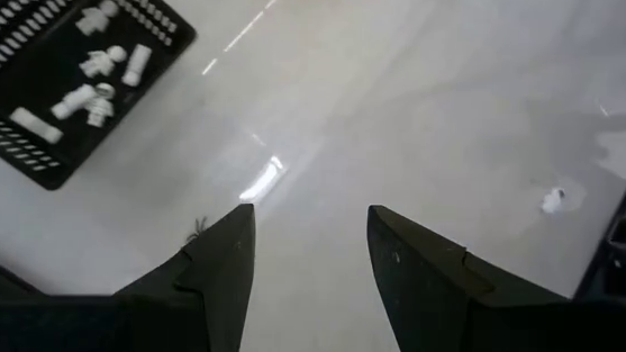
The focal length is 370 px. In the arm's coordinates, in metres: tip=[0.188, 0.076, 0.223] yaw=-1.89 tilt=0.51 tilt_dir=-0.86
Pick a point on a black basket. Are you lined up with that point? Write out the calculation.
Black basket: at (0, 68)
Going straight down, the gripper lands at: (220, 200)
Gap right in the picture ≈ -0.171 m
Gap up in the picture ≈ 0.104 m
Picture right, in the arm's axes = (cos(yaw), sin(yaw)) = (cos(-1.89), sin(-1.89)) = (-0.314, -0.949)
Picture up, in the arm's axes = (-sin(yaw), cos(yaw)) = (0.949, -0.314)
Move = gap right * picture right + gap up * picture up = -0.171 * (-0.314, -0.949) + 0.104 * (0.949, -0.314) = (0.152, 0.130) m
New position = tip + move = (0.188, 0.076) + (0.152, 0.130) = (0.340, 0.206) m
Length of the move = sqrt(0.152^2 + 0.130^2) = 0.200 m
Lined up (within 0.02 m)? 0.200 >= 0.02, so no
